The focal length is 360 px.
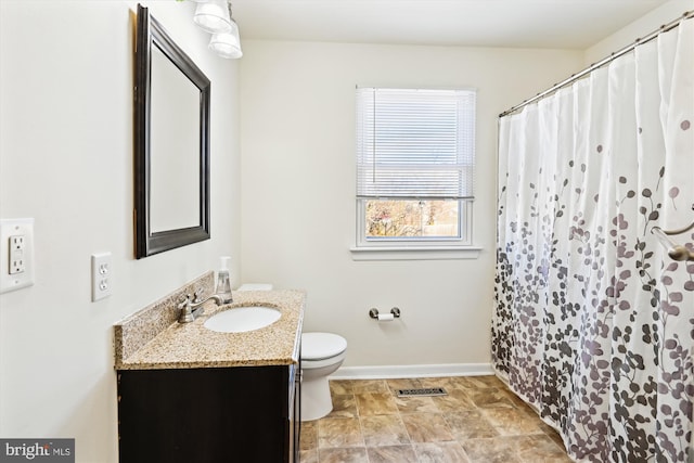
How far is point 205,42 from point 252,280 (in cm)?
155

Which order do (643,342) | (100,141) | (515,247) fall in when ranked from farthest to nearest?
(515,247) > (643,342) > (100,141)

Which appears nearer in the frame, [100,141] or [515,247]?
[100,141]

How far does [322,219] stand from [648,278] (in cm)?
188

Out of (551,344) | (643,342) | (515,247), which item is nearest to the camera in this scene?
(643,342)

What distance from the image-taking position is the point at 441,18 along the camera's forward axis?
2320 mm

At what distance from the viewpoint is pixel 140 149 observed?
3.75 feet

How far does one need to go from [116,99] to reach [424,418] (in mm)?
2221

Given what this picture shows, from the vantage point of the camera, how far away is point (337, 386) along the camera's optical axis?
103 inches

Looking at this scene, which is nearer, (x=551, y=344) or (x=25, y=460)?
(x=25, y=460)

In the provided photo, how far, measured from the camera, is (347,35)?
2.53 m

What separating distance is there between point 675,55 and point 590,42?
1.54 metres

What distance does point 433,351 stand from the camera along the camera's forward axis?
279 centimetres

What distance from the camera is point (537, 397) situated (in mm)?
2229

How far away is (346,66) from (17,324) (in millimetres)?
2485

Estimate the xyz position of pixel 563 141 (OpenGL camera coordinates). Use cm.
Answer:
(118, 49, -197)

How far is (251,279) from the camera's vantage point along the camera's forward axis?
2652 mm

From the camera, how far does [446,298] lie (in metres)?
2.79

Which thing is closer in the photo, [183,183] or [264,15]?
[183,183]

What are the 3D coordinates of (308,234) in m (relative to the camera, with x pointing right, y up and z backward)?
(-0.28, -0.02, -2.68)

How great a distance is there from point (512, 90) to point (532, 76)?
0.20 m

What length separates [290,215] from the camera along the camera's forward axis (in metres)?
2.66

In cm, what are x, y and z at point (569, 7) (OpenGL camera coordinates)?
(135, 136, -219)
